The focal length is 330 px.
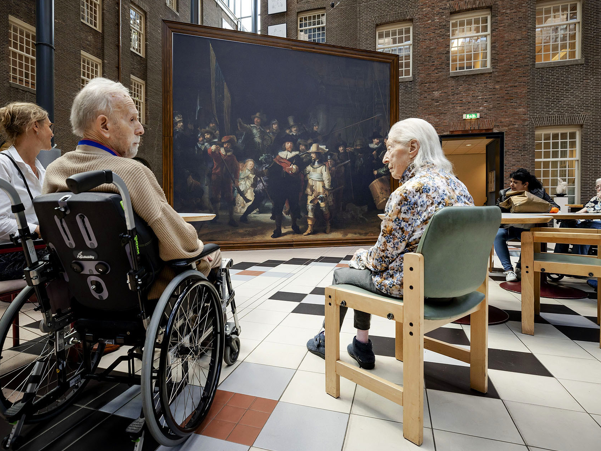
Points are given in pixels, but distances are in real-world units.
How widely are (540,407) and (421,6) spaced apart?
12249mm

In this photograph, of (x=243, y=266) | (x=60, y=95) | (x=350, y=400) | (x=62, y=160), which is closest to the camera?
(x=62, y=160)

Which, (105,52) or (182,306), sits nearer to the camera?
(182,306)

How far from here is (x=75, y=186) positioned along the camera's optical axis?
0.85 m

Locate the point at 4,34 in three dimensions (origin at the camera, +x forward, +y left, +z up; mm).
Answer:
(8314, 7889, 5069)

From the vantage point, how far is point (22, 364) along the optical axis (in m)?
1.92

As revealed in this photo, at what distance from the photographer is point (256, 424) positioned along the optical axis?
1406mm

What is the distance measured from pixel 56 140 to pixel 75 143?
1.43 metres

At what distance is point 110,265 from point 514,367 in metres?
2.19

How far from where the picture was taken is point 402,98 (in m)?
10.8

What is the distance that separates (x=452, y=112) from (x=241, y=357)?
10741 mm

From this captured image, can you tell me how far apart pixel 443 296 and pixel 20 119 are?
2.53 metres

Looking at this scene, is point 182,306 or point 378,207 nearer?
point 182,306

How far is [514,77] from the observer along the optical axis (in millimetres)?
10080

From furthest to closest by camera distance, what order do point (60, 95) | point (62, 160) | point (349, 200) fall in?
point (60, 95) → point (349, 200) → point (62, 160)

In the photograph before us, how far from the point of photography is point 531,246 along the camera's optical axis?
2.46m

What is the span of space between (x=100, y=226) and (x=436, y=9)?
1267cm

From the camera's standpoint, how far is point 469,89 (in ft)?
33.8

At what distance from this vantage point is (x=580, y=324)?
105 inches

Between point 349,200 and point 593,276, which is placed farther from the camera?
point 349,200

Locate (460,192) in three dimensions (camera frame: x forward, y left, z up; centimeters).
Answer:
(154, -73, 15)

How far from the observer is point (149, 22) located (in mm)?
12995

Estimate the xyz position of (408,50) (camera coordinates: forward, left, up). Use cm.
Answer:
(1093, -355, 579)
